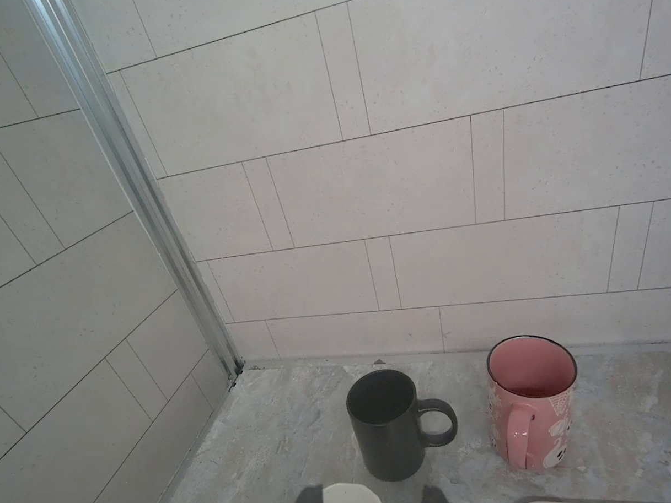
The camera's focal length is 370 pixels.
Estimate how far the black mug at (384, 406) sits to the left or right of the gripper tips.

right: 1.6 centimetres

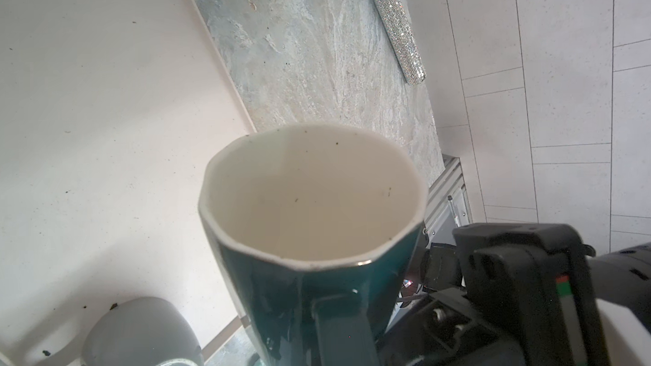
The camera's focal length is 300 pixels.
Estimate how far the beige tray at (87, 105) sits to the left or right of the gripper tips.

left: 22.5 centimetres

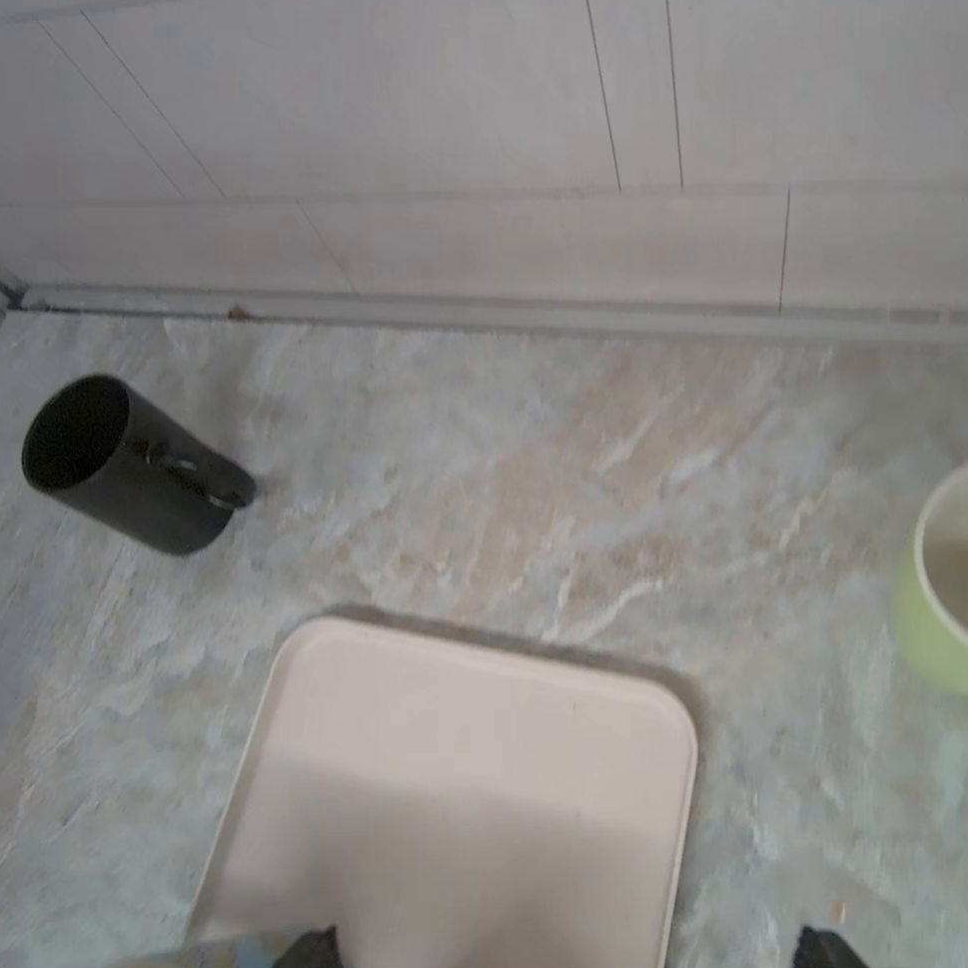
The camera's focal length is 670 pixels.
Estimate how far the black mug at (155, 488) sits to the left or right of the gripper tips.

left: 27.4 centimetres

